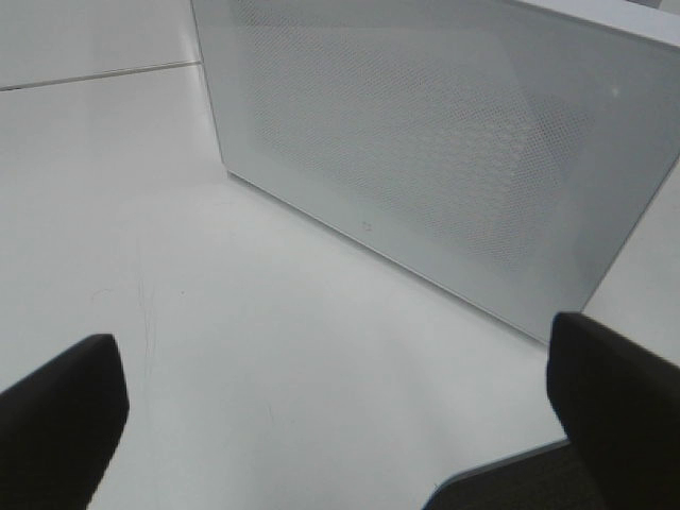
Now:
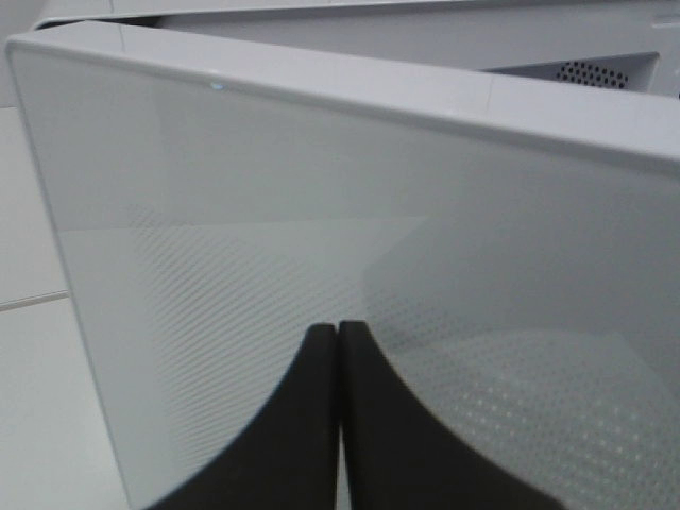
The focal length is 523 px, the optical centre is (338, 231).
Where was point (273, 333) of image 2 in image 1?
[282, 34]
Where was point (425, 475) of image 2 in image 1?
on the gripper
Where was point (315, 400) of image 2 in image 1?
on the gripper
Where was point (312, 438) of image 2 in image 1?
on the gripper
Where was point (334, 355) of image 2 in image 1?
on the gripper
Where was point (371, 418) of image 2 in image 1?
on the gripper
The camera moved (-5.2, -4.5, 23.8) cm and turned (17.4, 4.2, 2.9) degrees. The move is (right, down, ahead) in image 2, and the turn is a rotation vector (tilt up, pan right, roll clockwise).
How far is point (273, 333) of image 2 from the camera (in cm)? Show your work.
Same point in image 1: (282, 34)
Lens distortion: small
With the camera's turn undone = (282, 34) rotated by (-17.4, -4.2, -2.9) degrees = (242, 204)
Parallax in y = 204 - 333 = -129 px
Pixels from centre = 204 - 231 = -27 px
Depth = (focal length · move down - pixels from centre · move ahead) / parallax = (523 · (-4.5) - (-27) · 23.8) / (-129) = (-2353.5 - (-642.6)) / (-129) = -1710.9 / (-129) = 13.3 cm
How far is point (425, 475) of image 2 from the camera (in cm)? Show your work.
Same point in image 1: it moves with the camera, so can't triangulate
Estimated depth ≈ 6.4 cm
